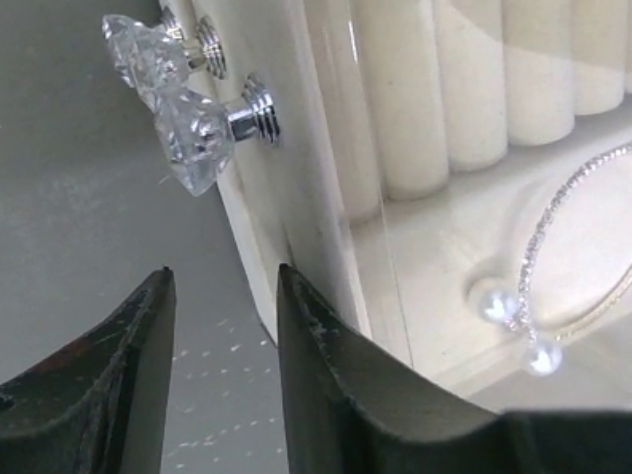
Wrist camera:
What's the remaining forward stroke to the crystal knob located at <198, 128> (inches)? Just the number. Answer: 0.3
How far is the fingertip position from the small pearl located at <546, 355> (inches)? Just the number. Answer: 3.6
The crystal knob located at <198, 128>, left or right of the fingertips, and how much (inches)? Just the number. Use signs: + is right. Answer: -0.2
